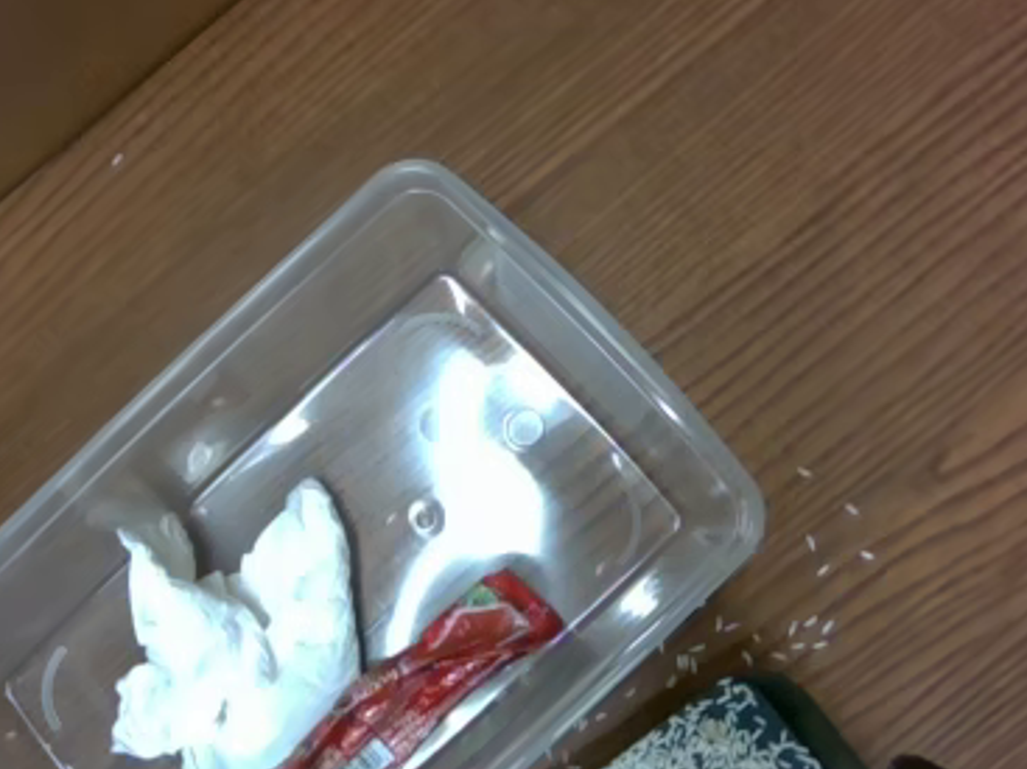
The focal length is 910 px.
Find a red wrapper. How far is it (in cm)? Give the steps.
Position in the image: (499, 624)
Opposite edges: (384, 664), (433, 725)
Apparent span = sqrt((433 - 384)^2 + (725 - 664)^2) = 78 px
Real span ≈ 3.2 cm
Depth = focal length * real span / apparent span = 910 * 3.2 / 78 = 37.3 cm
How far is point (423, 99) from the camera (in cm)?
43.8
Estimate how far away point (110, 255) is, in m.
0.45
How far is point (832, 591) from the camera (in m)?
0.40
